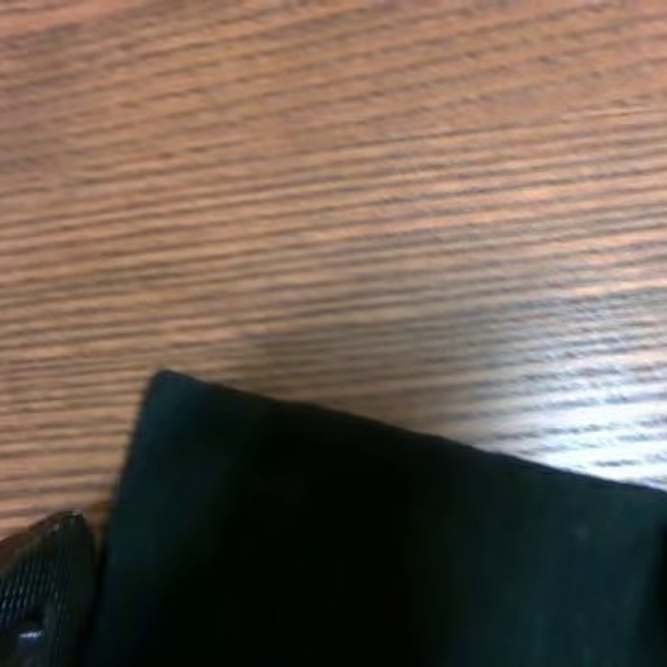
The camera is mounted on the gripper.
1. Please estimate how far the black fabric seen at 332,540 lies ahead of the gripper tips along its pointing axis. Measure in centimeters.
0.8 centimeters
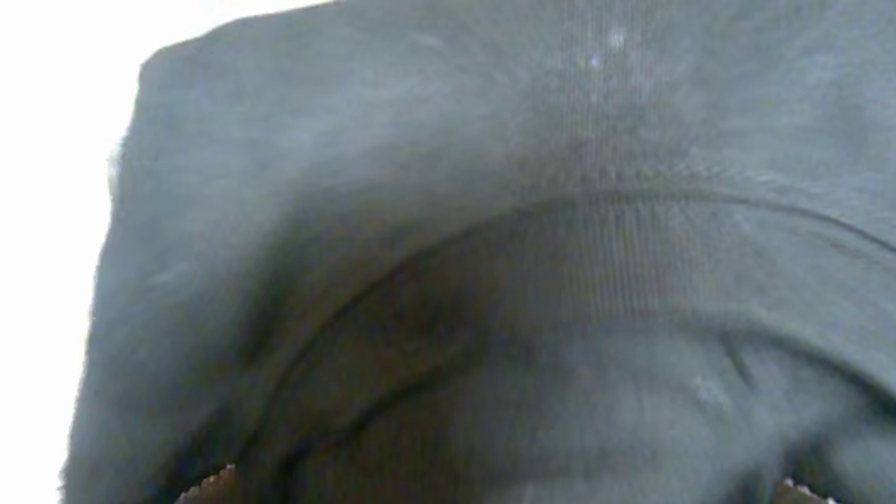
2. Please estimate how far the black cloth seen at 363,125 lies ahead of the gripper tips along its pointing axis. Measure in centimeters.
5.8 centimeters
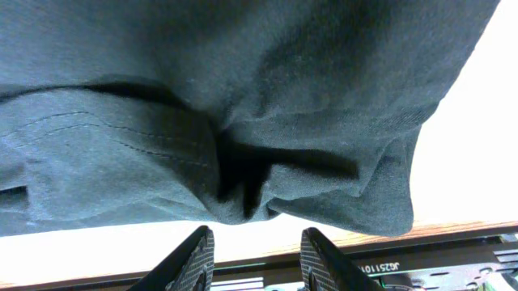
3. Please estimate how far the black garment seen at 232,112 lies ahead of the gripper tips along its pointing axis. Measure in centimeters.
2.5 centimeters
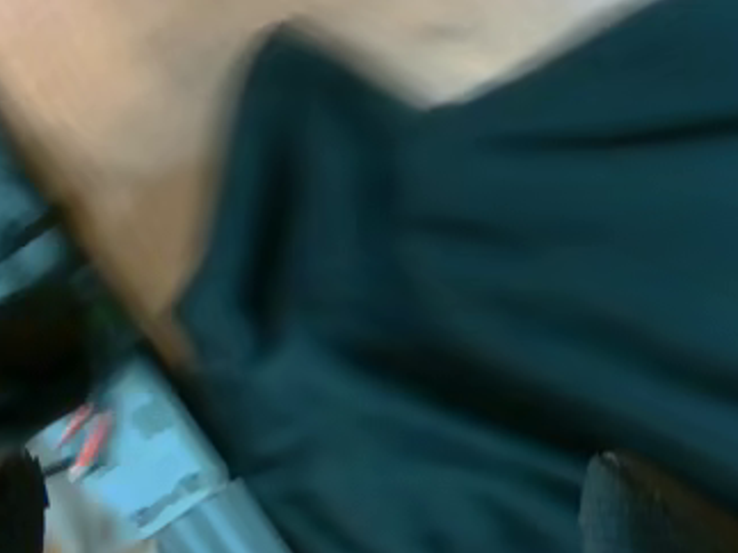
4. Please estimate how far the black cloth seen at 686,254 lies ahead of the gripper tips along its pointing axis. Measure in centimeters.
17.2 centimeters
